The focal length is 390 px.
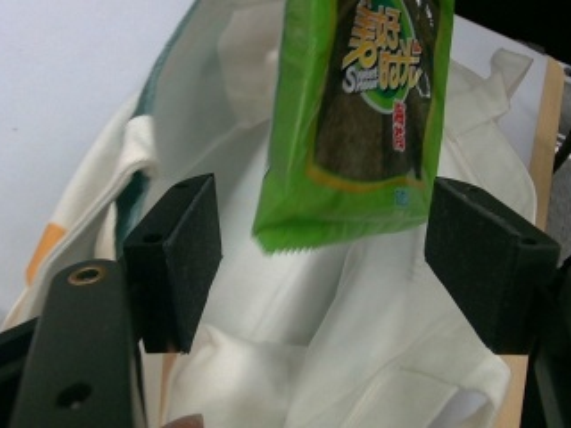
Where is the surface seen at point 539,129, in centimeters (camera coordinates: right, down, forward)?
(24.7, -8.2, 36.5)

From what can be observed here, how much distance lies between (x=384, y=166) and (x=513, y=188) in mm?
101

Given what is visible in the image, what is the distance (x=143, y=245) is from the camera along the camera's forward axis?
7.5 cm

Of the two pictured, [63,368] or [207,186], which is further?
[207,186]

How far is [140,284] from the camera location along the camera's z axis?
0.077m

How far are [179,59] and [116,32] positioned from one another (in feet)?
0.575

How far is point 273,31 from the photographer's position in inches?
10.23

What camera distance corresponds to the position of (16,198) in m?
0.257

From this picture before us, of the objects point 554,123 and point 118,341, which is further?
point 554,123

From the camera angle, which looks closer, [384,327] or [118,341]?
[118,341]

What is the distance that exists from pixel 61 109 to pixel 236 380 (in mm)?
243

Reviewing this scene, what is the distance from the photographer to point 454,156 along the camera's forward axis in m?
0.233

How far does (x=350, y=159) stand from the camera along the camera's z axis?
137mm

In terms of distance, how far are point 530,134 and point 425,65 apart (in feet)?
0.859

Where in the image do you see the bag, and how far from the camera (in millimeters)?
(348,348), 194 millimeters

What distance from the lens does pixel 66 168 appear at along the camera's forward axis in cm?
27.2

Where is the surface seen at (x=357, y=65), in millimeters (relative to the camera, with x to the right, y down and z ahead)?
(26, -53, 137)

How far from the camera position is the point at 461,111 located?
0.764 ft
